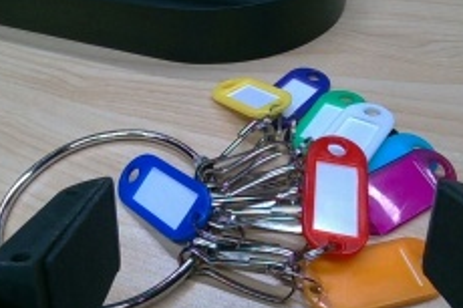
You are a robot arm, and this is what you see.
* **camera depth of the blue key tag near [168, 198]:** 15.3 centimetres
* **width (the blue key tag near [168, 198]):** 2.0 centimetres
